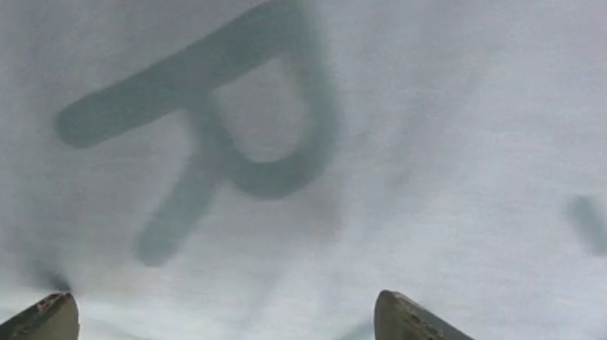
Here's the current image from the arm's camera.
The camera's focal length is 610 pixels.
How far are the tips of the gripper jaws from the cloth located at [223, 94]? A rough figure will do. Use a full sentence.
The distance from the fingertips to the cloth located at [223, 94] is 0.05 m.
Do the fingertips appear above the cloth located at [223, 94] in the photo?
No.
